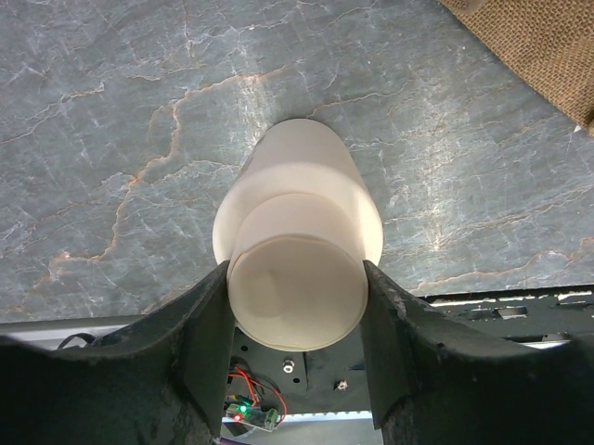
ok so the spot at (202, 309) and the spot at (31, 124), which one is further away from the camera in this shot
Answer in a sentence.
The spot at (31, 124) is the more distant one.
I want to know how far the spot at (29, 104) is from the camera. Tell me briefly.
Maybe 0.251 m.
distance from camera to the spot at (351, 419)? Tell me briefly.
Maybe 0.351 m.
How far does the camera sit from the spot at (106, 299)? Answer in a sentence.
It's about 0.314 m away.
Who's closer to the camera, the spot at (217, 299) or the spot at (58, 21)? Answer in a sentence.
I'd say the spot at (217, 299).
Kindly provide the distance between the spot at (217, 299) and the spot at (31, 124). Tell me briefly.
Somewhere around 0.240 m.
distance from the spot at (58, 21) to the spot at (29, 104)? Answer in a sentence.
That's roughly 0.062 m.
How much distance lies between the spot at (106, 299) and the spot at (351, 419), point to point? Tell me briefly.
Just about 0.255 m.
